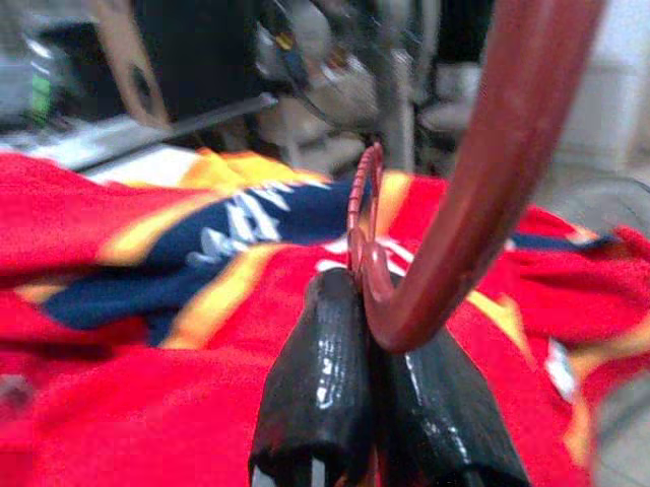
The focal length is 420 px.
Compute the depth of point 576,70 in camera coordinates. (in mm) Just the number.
44
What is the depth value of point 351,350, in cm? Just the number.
6.5
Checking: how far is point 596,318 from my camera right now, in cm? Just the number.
23.4
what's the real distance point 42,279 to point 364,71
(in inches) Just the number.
30.4
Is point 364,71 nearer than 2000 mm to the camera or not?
yes
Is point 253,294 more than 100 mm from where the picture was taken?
yes
